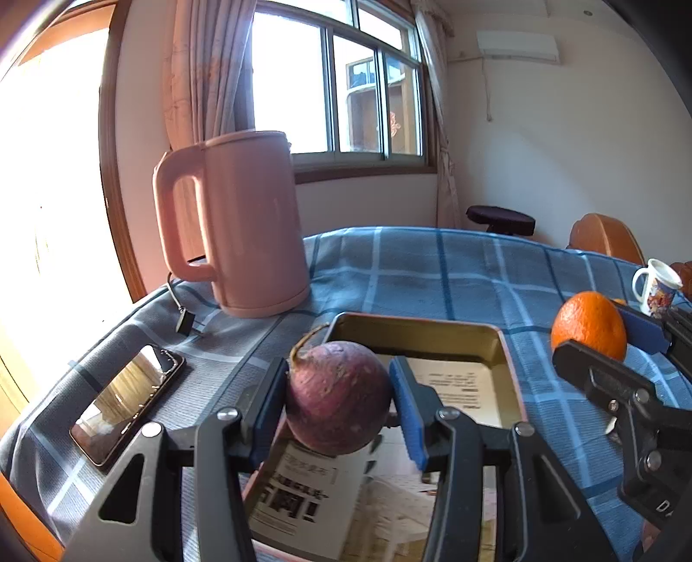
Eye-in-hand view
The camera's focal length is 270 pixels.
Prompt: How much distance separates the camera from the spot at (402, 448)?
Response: ~16 centimetres

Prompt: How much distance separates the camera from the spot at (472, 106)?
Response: ~176 centimetres

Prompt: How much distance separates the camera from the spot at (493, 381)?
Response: ~19 centimetres

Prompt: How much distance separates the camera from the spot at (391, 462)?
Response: ~15 centimetres

